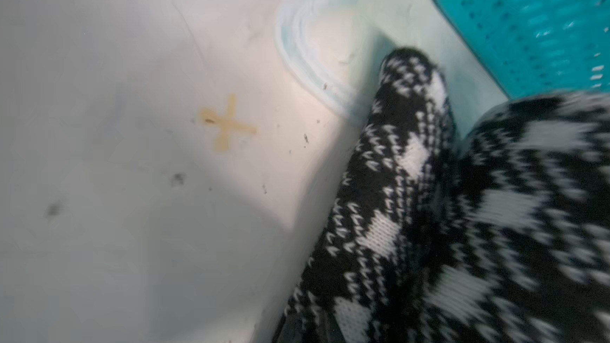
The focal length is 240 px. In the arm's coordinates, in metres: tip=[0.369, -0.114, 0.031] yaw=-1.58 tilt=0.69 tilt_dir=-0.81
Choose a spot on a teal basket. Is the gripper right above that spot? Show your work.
Teal basket: pixel (554, 21)
Where the gripper would land: (310, 316)
Offset right in the image ≈ 0.143 m
Offset up in the image ≈ 0.137 m
Image right, in the arm's axes = (cos(yaw), sin(yaw)) = (cos(-1.58), sin(-1.58)) = (-0.009, -1.000)
Image up, in the arm's axes = (-sin(yaw), cos(yaw)) = (1.000, -0.009)
Move = offset right × image right + offset up × image up = 0.143 × (-0.009, -1.000) + 0.137 × (1.000, -0.009) = (0.136, -0.144) m
New position = tip + move = (0.369, -0.114) + (0.136, -0.144) = (0.505, -0.258) m
Distance to move = √(0.136² + (-0.144)²) = 0.198 m
Lined up (within 0.02 m)? 0.198 ≥ 0.02, so no
